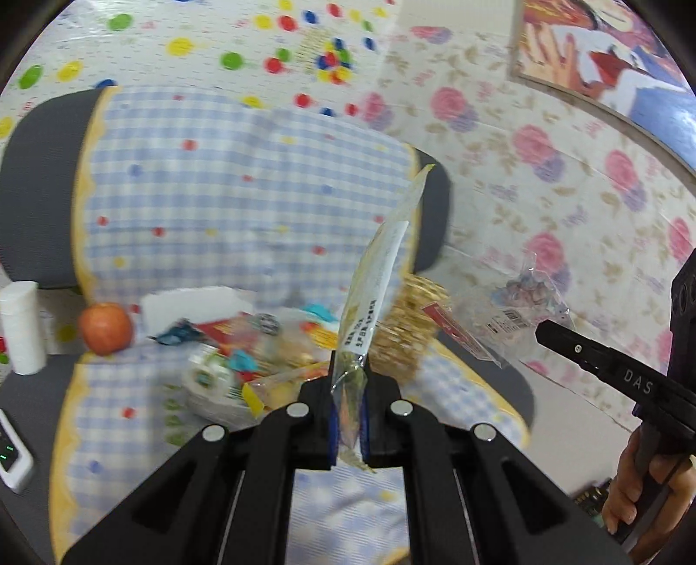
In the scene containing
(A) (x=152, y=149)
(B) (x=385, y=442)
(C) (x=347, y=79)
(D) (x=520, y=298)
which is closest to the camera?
(B) (x=385, y=442)

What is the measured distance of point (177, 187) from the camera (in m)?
0.263

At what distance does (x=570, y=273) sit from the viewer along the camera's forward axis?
1.570ft

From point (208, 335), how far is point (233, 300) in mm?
118

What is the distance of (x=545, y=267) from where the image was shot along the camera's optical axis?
51.9 centimetres

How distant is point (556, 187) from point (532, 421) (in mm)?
520

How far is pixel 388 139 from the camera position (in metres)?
0.457

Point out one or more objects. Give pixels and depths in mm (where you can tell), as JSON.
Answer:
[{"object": "tall yellow-and-clear plastic snack wrapper", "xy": [383, 278]}, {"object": "checked-cloth chair seat", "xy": [182, 243], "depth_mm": 290}]

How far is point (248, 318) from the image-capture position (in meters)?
0.294

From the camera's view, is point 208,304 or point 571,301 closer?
point 208,304

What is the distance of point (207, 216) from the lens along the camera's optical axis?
0.298 m

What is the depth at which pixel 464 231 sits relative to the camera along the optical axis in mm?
633

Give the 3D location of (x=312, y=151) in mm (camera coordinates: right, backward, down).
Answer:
(-53, -371, -218)

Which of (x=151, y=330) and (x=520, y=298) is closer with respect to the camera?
(x=520, y=298)

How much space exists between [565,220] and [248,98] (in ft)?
2.511

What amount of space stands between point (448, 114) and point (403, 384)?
26.70 inches

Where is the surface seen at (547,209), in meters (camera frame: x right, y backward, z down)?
(0.481, -0.485, -0.200)

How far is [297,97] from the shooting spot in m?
0.513
